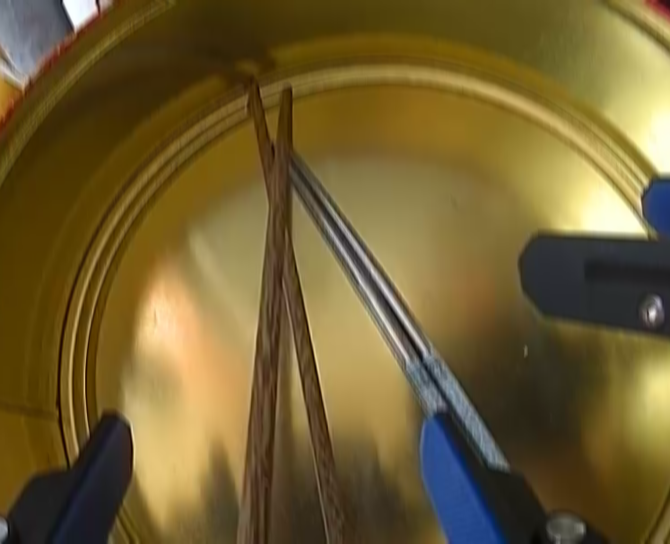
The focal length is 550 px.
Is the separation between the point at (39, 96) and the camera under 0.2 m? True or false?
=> True
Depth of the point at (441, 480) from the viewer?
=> 0.107 m
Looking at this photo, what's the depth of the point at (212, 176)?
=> 0.215 m
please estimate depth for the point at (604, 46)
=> 0.186 m
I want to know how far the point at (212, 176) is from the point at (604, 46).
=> 0.168 m
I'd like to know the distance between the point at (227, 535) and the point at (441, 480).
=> 0.097 m
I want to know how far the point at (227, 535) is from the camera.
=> 0.169 m
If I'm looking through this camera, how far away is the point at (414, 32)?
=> 0.216 m
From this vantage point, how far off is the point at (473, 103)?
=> 0.229 m
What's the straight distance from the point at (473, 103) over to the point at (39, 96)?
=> 0.174 m
